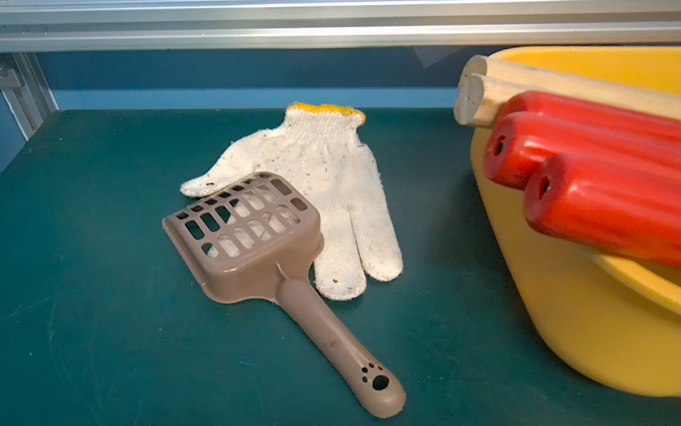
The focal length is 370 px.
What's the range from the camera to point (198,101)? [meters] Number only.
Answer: 0.39
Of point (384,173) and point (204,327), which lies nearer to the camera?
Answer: point (204,327)
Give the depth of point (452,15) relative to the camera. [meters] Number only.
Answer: 0.34
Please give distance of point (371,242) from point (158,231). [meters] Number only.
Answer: 0.15
